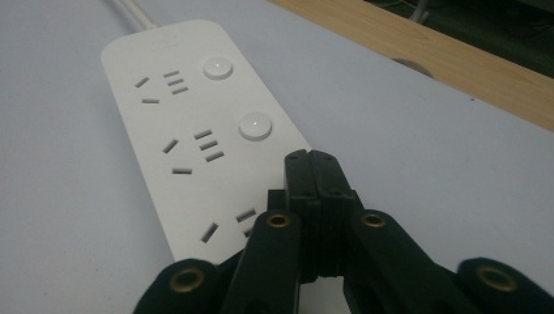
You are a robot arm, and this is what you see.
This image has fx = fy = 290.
the round button located at (255, 127) span across	0.5 inches
the round button located at (255, 127) distance from lens	4.9 inches
d(the round button located at (255, 127), the power strip located at (214, 134))	0.7 inches
